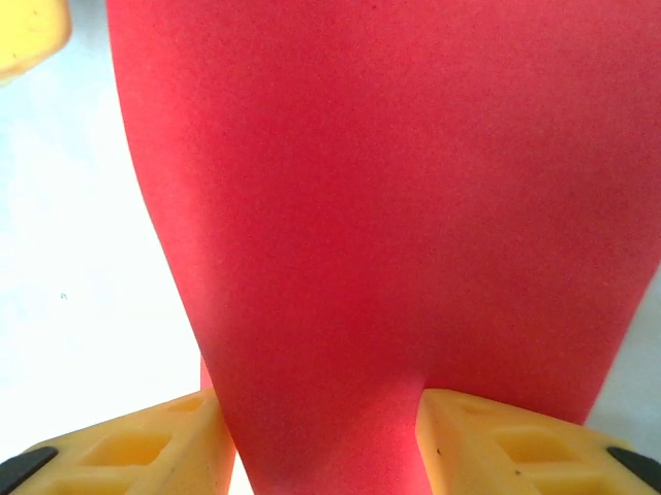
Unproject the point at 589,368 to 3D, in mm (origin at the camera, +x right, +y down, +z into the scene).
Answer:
(47, 21, 73)

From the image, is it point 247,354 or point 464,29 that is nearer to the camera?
point 464,29

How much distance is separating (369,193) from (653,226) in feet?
0.149

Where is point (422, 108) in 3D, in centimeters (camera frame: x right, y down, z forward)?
(1.5, -2.4, 6.8)

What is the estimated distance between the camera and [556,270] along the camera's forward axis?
7.0cm

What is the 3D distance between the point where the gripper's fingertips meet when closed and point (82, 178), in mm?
106

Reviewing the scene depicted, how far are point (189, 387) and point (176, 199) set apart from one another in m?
0.079

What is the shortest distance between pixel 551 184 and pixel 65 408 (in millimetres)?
213

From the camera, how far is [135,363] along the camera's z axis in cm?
14.4

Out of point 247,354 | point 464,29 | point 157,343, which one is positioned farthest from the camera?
point 157,343

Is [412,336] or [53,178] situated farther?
[53,178]

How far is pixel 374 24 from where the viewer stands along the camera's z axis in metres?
0.065

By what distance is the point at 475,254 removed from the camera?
0.074m

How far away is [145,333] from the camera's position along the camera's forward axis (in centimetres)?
13.6

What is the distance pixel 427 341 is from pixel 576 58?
0.178 feet

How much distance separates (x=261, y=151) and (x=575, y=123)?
0.171ft

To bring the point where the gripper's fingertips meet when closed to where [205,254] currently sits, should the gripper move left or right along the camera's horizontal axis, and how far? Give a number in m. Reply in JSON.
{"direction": "left", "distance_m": 0.026}

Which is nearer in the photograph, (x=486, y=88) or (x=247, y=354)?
(x=486, y=88)

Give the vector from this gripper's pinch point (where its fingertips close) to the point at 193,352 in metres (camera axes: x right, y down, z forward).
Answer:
(-0.044, -0.004, 0.033)

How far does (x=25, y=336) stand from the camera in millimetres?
182

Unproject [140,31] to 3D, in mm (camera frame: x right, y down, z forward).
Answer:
(-33, -39, 71)

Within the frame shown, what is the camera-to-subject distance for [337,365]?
0.278ft

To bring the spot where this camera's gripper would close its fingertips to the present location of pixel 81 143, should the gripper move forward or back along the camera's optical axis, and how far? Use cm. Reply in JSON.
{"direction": "forward", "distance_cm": 3.1}

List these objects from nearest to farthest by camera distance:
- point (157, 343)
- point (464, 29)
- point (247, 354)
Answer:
point (464, 29)
point (247, 354)
point (157, 343)

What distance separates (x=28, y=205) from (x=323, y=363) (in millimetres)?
134

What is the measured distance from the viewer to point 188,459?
0.209ft

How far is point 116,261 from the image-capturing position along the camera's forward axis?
132 mm
